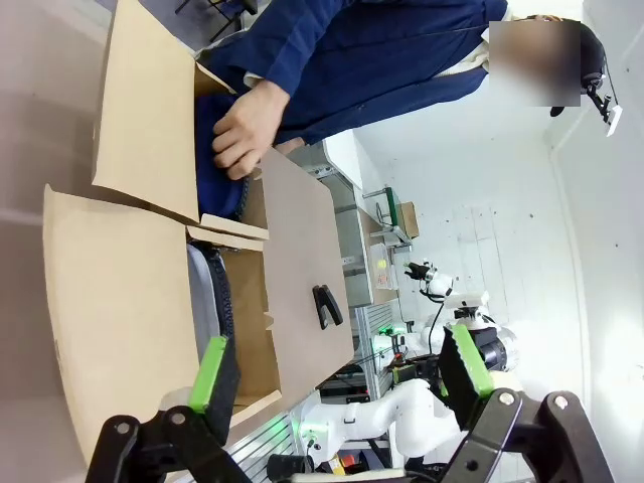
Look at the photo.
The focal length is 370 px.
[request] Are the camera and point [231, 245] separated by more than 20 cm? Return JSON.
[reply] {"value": true}
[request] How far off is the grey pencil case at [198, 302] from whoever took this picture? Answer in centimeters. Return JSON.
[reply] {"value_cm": 39.9}
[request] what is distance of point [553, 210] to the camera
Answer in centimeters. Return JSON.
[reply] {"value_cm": 289.5}
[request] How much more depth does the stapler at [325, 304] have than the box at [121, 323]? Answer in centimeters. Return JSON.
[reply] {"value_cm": 72.1}
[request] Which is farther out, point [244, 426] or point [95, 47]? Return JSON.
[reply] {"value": "point [244, 426]"}
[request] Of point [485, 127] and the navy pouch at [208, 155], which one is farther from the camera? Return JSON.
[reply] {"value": "point [485, 127]"}
